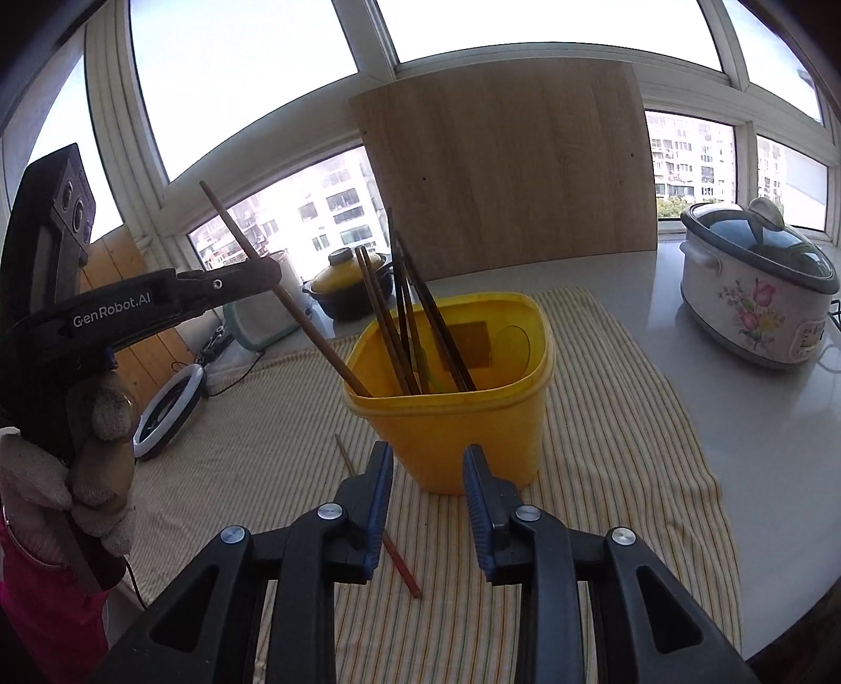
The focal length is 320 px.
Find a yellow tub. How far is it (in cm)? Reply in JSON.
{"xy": [430, 431], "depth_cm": 20.1}
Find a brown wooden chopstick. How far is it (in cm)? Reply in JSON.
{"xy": [457, 366], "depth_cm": 26.2}
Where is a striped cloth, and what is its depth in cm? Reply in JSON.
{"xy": [258, 459], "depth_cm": 38.1}
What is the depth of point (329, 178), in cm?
61.6
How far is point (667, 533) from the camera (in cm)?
18.0
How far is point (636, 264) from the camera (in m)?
0.50
